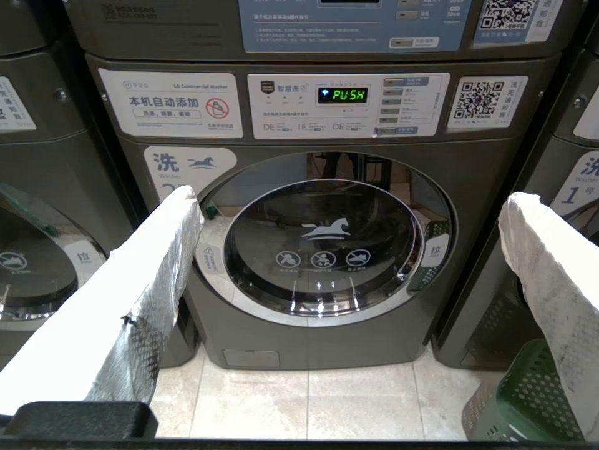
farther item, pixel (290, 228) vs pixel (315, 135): pixel (290, 228)
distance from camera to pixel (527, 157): 71 cm
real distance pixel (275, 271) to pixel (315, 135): 37 cm
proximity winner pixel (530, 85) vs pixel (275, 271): pixel (530, 85)
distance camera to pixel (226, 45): 52 cm
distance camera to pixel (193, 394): 121 cm
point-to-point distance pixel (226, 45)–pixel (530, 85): 43 cm
